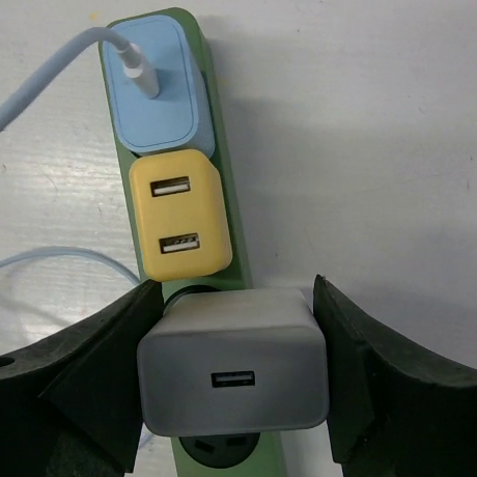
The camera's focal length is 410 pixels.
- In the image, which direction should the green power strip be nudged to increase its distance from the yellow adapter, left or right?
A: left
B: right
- B
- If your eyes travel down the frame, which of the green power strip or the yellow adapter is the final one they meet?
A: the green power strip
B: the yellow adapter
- A
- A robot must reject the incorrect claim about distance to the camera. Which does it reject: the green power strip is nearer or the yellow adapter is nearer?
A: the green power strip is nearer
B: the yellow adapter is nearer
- A
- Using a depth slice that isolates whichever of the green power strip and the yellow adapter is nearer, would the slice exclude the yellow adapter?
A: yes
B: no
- B
